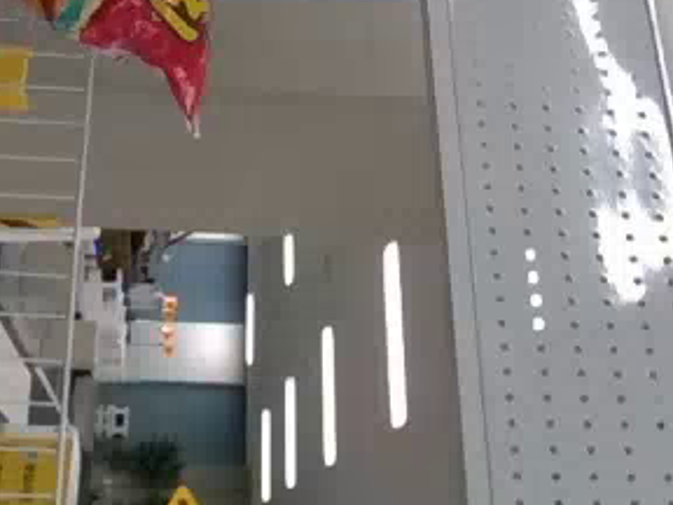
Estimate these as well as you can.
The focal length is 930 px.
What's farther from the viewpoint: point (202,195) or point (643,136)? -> It's point (202,195).
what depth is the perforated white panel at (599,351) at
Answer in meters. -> Looks like 0.63 meters.
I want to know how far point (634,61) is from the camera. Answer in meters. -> The camera is 0.71 meters from point (634,61).
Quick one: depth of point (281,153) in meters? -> Looks like 2.02 meters.
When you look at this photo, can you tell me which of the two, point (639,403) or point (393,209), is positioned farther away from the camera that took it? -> It would be point (393,209).
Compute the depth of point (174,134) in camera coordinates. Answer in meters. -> Point (174,134) sits about 1.92 meters away.
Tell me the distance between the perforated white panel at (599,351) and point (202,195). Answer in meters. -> Just about 1.70 meters.
